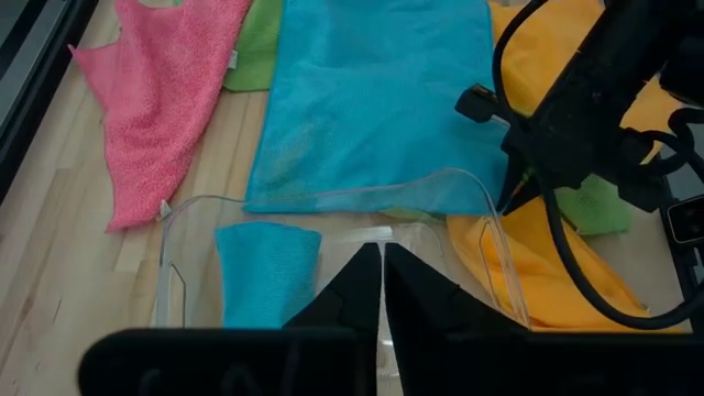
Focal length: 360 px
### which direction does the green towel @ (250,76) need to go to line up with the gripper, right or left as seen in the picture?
right

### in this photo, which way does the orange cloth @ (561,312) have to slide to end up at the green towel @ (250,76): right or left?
left

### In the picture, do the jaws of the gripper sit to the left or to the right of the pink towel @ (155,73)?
right

